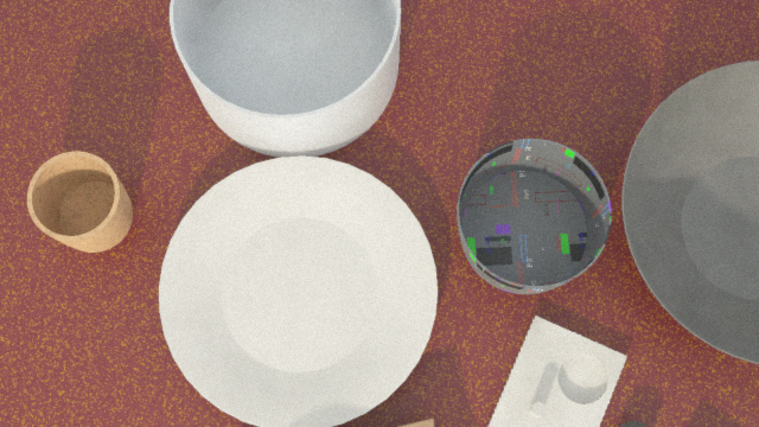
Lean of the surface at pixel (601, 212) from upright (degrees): 5°
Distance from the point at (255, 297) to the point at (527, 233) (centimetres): 23.5 cm
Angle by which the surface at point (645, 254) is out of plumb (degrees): 42°
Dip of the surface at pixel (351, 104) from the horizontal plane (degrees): 90°
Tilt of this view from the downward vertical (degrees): 14°
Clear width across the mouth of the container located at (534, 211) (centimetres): 11.9 cm
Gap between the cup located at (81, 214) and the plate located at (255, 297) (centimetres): 4.1 cm
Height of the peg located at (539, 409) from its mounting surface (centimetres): 2.0 cm
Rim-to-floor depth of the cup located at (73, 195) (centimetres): 6.1 cm
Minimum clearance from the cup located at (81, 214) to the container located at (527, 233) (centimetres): 27.0 cm
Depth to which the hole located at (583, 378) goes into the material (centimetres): 0.9 cm
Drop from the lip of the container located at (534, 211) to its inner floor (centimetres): 6.5 cm
